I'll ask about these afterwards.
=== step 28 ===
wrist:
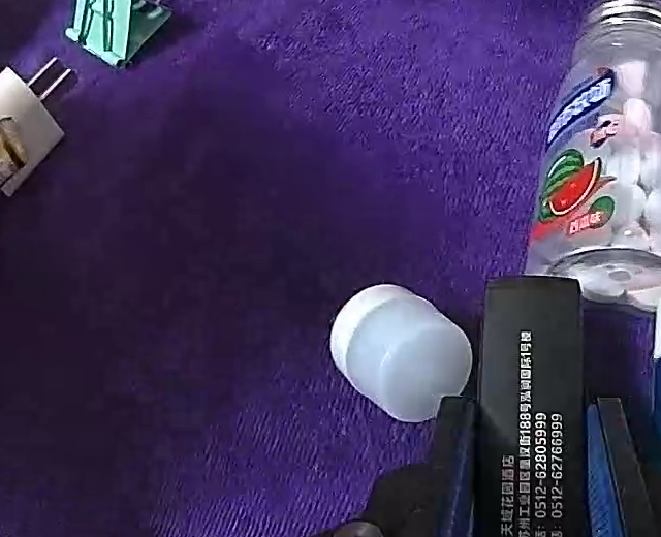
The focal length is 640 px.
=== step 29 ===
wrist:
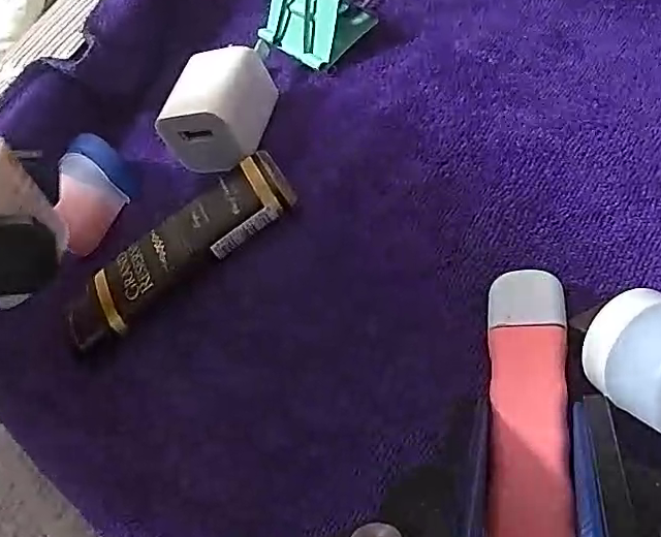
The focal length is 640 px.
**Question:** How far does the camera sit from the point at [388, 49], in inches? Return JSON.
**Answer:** {"value_in": 7.8}

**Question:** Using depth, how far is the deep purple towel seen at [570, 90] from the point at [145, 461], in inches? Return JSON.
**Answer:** {"value_in": 6.0}

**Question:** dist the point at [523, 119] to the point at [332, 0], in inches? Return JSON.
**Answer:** {"value_in": 2.9}

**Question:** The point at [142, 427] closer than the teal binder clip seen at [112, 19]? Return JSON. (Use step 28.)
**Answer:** {"value": true}

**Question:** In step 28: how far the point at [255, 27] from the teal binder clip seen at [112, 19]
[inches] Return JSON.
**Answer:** {"value_in": 2.1}

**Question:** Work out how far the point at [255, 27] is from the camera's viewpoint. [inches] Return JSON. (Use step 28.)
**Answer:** {"value_in": 8.0}

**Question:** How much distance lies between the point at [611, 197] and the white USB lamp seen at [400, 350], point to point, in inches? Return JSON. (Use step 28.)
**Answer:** {"value_in": 2.0}

